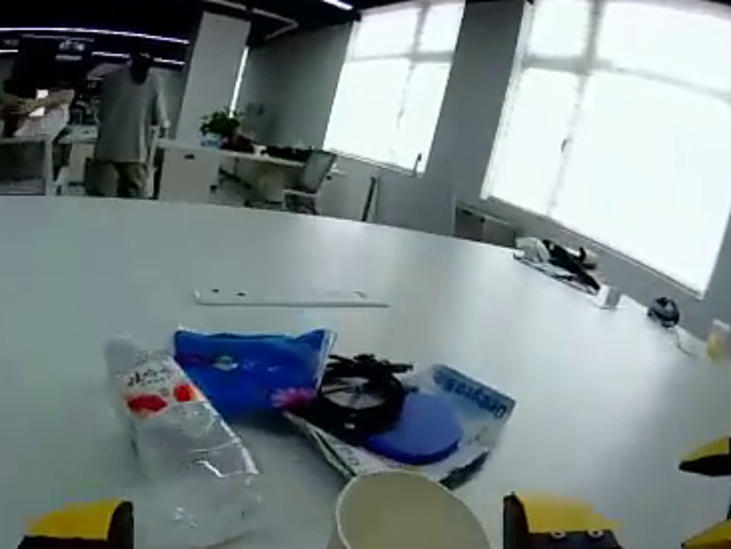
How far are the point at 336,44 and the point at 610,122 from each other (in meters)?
3.651

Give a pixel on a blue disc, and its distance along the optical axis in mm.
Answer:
(420, 428), 340 mm

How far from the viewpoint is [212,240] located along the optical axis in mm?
737

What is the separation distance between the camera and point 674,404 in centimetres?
59.0

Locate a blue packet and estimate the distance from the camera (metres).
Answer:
(254,370), 0.326 metres

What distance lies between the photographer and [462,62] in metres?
3.237

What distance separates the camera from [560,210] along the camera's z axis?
2.595m

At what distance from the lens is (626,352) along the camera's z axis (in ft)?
2.625

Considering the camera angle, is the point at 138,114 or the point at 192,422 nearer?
the point at 192,422

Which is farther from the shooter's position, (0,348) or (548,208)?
(548,208)

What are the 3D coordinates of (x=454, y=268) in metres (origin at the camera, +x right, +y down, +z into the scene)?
(0.221, -0.017, 1.034)

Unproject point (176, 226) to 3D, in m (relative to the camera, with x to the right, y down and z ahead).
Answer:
(-0.366, -0.101, 0.768)

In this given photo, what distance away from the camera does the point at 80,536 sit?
66 millimetres

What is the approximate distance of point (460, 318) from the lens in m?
0.681

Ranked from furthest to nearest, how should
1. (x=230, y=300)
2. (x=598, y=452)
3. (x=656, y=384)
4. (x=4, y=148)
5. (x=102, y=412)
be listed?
1. (x=4, y=148)
2. (x=656, y=384)
3. (x=230, y=300)
4. (x=598, y=452)
5. (x=102, y=412)

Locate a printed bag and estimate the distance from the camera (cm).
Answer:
[472,394], 40.5 cm

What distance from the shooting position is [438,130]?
347.2cm

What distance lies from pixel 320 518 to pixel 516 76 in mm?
3317

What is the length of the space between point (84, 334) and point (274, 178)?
3427 millimetres

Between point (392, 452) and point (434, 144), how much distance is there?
11.435ft

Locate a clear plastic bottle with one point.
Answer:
(182, 442)

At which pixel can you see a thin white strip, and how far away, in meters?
(290, 298), 0.572 meters

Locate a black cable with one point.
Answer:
(360, 394)
